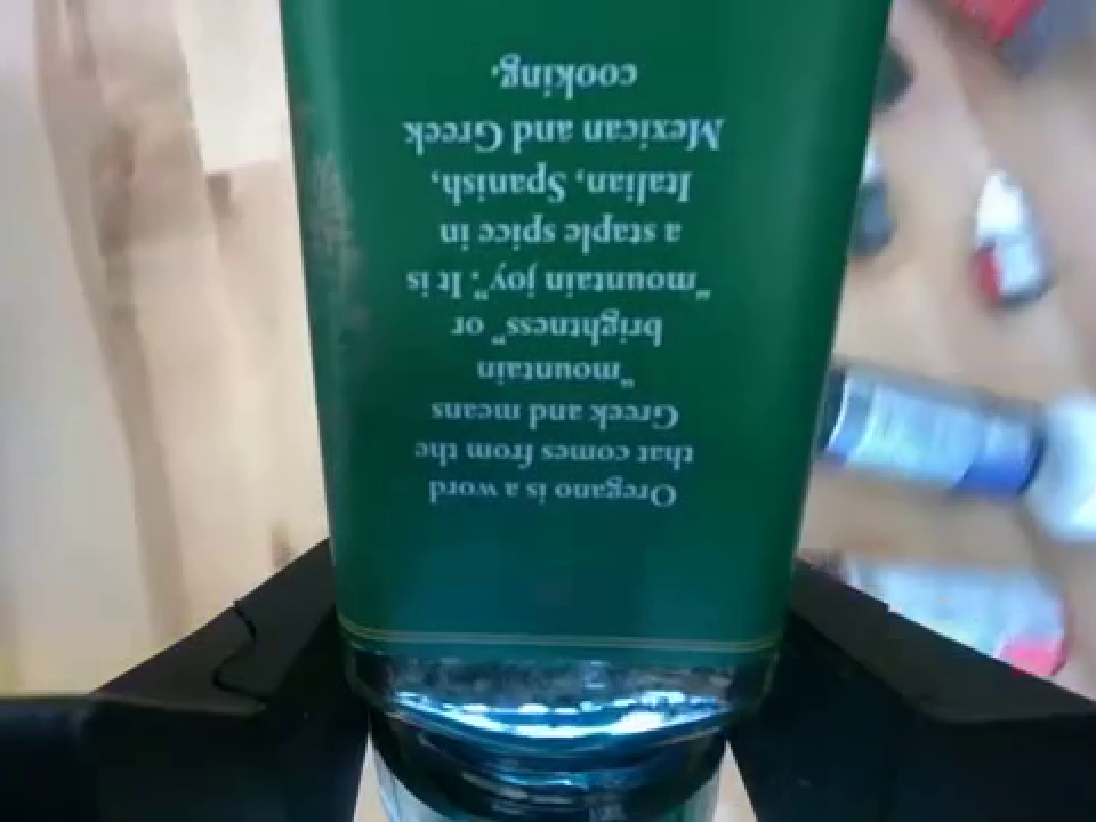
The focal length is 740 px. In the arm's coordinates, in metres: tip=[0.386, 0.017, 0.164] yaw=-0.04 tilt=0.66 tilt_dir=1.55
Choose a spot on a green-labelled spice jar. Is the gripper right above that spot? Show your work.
Green-labelled spice jar: pixel (567, 320)
Spot straight below the gripper: (538, 546)
Gap right in the image ≈ -0.001 m
Gap up in the image ≈ 0.009 m
Image right, in the arm's axes = (cos(yaw), sin(yaw)) = (cos(-0.04), sin(-0.04)) = (0.999, -0.040)
Image up, in the arm's axes = (-sin(yaw), cos(yaw)) = (0.040, 0.999)
Move = gap right × image right + gap up × image up = -0.001 × (0.999, -0.040) + 0.009 × (0.040, 0.999) = (-0.001, 0.009) m
New position = tip + move = (0.386, 0.017) + (-0.001, 0.009) = (0.385, 0.026) m
Length of the move = √((-0.001)² + 0.009²) = 0.009 m
Lined up (within 0.02 m)? 0.009 < 0.02, so yes
